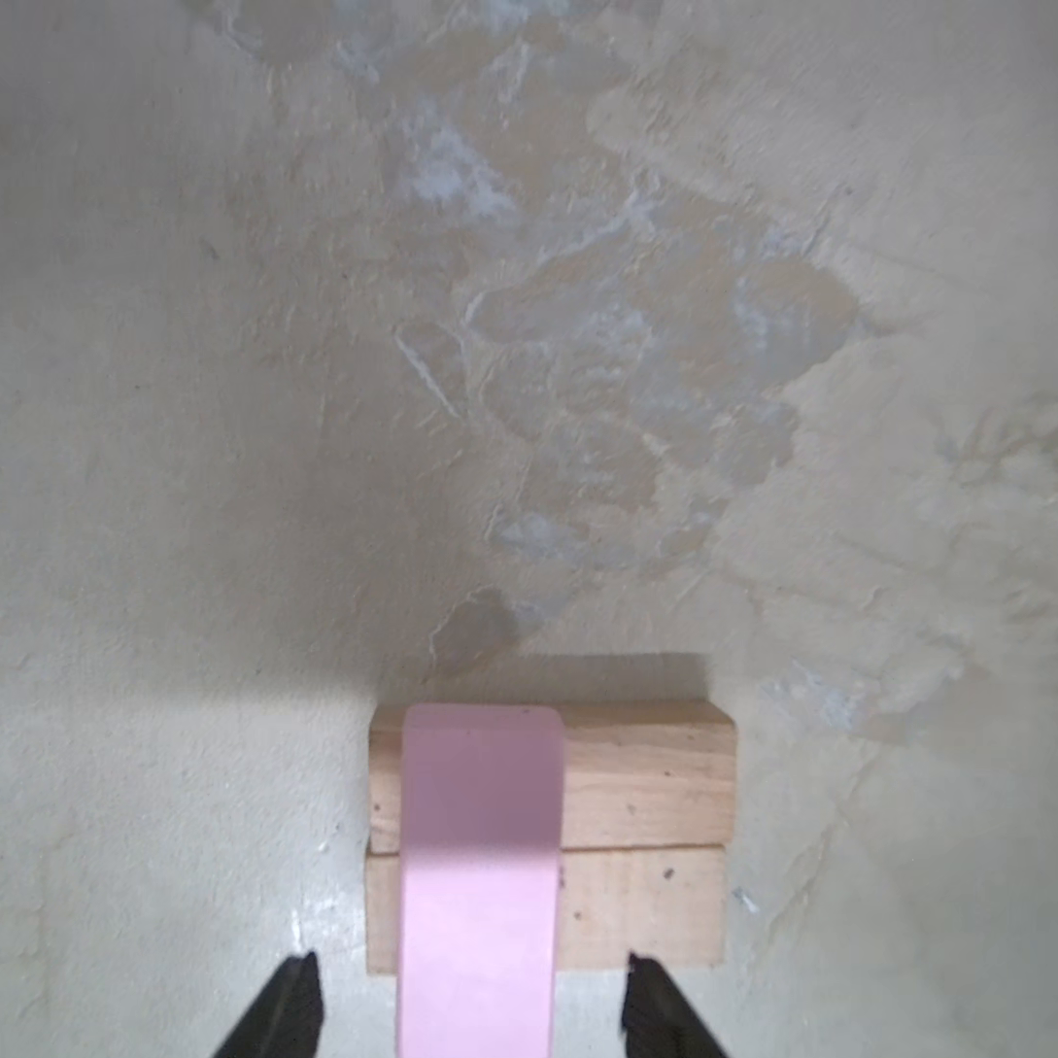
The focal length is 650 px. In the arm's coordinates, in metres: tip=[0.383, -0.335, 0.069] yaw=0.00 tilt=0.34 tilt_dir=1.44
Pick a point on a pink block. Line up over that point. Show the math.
Pink block: at (480, 767)
Spot straight below the gripper: (461, 849)
Offset right in the image ~ 0.004 m
Offset up in the image ~ 0.014 m
Image right, in the arm's axes = (cos(yaw), sin(yaw)) = (cos(0.00), sin(0.00)) = (1.000, 0.000)
Image up, in the arm's axes = (-sin(yaw), cos(yaw)) = (0.000, 1.000)
Move = offset right * image right + offset up * image up = 0.004 * (1.000, 0.000) + 0.014 * (0.000, 1.000) = (0.004, 0.014) m
New position = tip + move = (0.383, -0.335) + (0.004, 0.014) = (0.387, -0.321) m
Length of the move = sqrt(0.004**2 + 0.014**2) = 0.015 m
Lined up before moving (within 0.02 m)? 0.015 < 0.02, so yes
